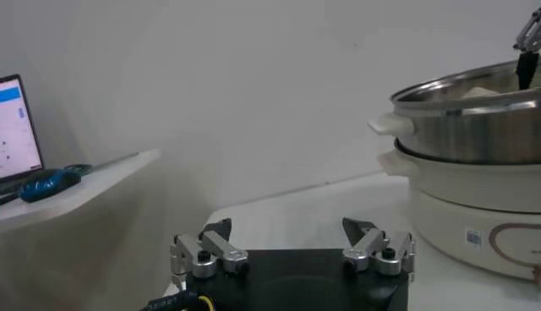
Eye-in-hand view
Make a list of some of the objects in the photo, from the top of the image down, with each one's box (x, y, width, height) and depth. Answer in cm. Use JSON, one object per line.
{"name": "laptop", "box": [0, 74, 44, 122], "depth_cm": 62.7}
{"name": "white electric cooking pot", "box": [378, 150, 163, 63], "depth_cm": 27.6}
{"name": "blue computer mouse", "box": [19, 169, 62, 33], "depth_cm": 40.0}
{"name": "white electric cooking pot", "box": [409, 185, 132, 95], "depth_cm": 29.9}

